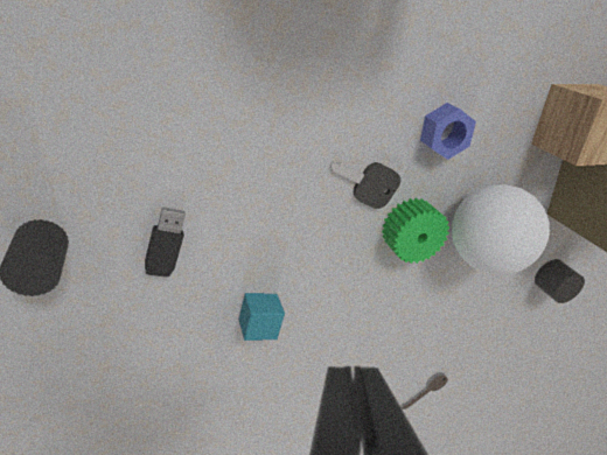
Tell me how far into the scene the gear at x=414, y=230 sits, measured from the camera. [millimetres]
Approx. 275 mm.

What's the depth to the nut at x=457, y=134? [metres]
Approx. 0.266 m.

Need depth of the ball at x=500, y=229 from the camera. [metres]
Approx. 0.257 m.

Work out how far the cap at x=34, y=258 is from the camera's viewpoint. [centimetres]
Approx. 20.2 cm.

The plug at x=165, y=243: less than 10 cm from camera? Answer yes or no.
No.

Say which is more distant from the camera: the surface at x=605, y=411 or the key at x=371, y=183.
The surface at x=605, y=411.

